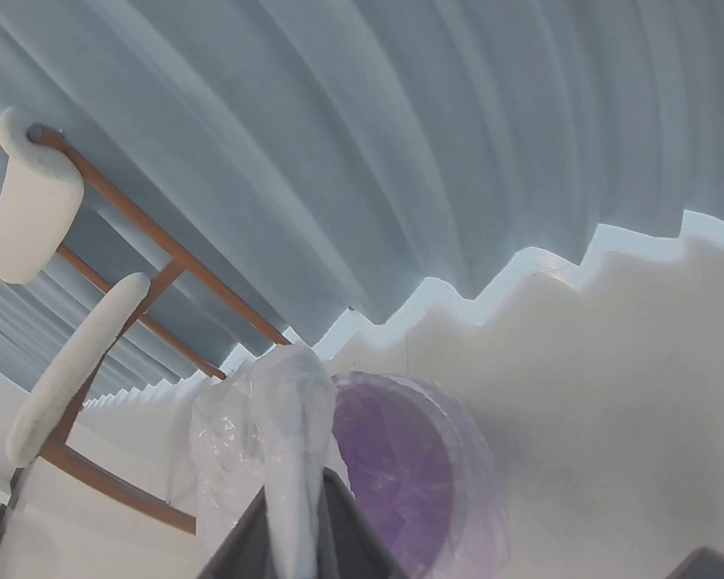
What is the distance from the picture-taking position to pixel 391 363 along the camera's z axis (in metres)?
0.575

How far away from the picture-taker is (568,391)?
0.379m

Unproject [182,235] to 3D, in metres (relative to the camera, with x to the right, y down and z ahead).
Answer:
(-0.328, -0.111, 0.470)

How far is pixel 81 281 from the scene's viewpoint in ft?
1.745

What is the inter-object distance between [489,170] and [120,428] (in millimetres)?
1608

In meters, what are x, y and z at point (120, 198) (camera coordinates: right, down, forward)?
(-0.398, -0.172, 0.379)

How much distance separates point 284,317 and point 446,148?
1.499ft

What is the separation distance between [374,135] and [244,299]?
39.8cm

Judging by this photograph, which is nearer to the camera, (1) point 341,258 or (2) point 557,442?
(2) point 557,442

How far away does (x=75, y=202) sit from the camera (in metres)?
0.369

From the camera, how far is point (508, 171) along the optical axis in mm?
460

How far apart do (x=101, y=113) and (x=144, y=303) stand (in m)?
0.345

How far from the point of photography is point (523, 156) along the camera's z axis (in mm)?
425

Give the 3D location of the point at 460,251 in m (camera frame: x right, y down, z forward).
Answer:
(0.166, -0.064, 0.486)

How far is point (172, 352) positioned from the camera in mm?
792

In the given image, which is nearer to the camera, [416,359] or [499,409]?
[499,409]

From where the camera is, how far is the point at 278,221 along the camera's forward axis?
0.542m

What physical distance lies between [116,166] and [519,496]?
0.793 metres

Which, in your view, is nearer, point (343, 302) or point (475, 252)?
point (475, 252)

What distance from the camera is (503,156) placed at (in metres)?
0.442

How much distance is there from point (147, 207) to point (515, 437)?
2.322 feet
